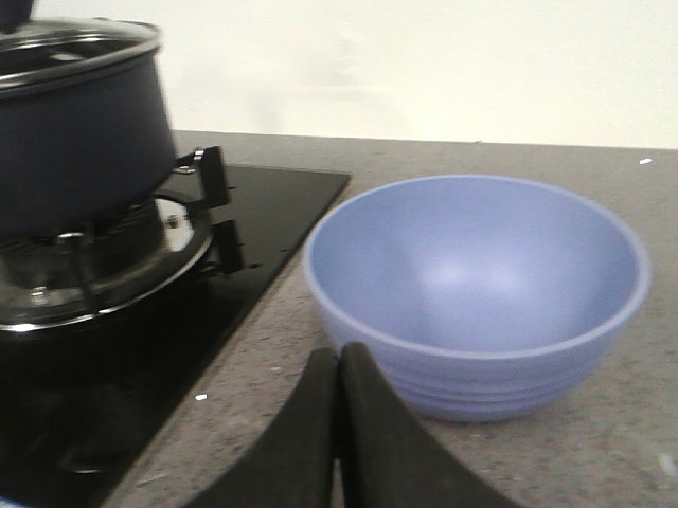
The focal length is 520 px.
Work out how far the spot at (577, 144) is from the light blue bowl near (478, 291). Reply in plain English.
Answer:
I'd say 283mm.
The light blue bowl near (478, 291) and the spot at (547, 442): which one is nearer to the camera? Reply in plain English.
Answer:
The spot at (547, 442) is in front.
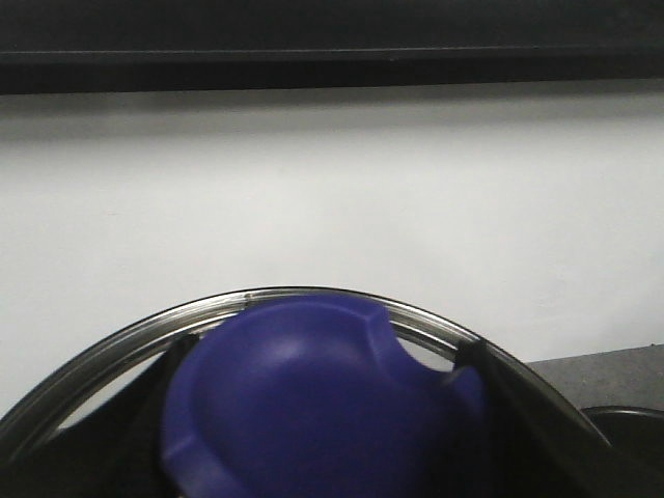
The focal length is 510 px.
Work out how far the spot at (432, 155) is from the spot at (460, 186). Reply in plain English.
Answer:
I'd say 40mm.
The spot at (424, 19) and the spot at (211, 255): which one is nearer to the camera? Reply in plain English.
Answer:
The spot at (424, 19) is in front.
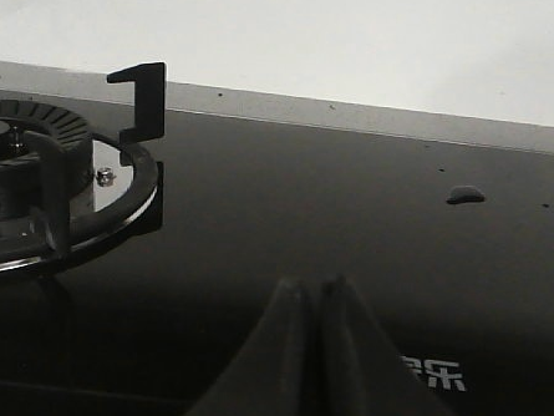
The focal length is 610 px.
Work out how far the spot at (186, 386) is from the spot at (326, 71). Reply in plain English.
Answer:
I'd say 383mm.
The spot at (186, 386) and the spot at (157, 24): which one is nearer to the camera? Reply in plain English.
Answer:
The spot at (186, 386) is in front.
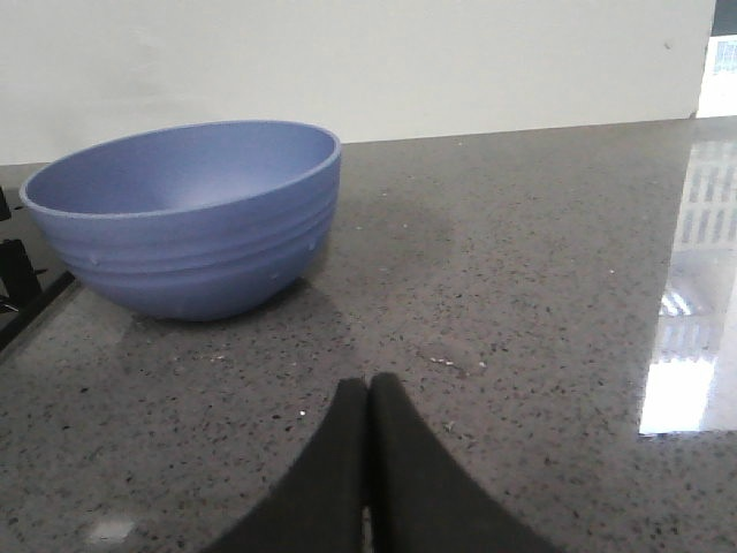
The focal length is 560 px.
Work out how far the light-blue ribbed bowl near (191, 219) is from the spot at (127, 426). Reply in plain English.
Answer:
I'd say 84mm.
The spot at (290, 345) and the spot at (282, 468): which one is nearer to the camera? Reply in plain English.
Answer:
The spot at (282, 468) is in front.
